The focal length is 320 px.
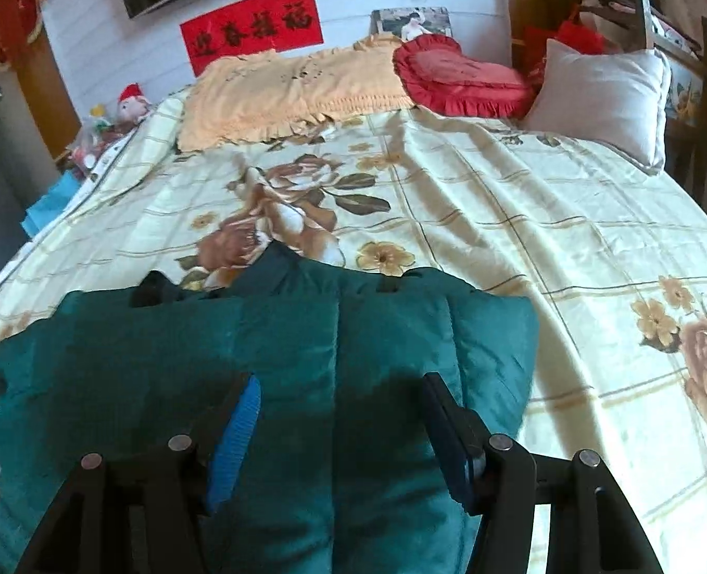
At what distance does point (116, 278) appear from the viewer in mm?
339

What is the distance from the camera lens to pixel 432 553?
0.09m

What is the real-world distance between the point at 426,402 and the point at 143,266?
0.39 metres

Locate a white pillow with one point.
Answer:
[607, 95]

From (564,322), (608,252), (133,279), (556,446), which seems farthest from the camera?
(133,279)

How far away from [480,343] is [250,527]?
0.13 metres

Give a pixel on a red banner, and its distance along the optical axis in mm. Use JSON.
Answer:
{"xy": [254, 28], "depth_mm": 800}

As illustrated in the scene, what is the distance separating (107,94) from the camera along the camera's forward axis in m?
0.86

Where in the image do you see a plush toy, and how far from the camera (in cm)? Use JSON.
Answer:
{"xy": [133, 103], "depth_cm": 85.4}

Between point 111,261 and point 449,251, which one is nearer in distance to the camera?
point 449,251

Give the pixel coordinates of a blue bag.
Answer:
[53,204]

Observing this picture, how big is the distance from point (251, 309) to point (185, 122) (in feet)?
2.96

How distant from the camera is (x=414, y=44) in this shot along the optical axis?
0.80 metres

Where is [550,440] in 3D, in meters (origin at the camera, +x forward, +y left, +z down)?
(0.157, -0.125, 0.094)

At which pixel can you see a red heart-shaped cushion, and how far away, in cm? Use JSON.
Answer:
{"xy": [461, 79], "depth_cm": 64.1}

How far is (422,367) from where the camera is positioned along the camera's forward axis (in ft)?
0.43

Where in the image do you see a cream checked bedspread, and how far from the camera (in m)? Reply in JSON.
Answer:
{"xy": [566, 251], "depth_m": 0.261}

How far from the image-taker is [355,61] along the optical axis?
2.449 feet

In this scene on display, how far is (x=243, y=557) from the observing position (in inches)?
3.28

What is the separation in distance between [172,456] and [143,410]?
89mm

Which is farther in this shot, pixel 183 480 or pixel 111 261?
pixel 111 261

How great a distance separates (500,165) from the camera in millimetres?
379

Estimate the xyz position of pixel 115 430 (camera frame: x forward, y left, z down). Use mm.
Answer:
(119, 122, 74)
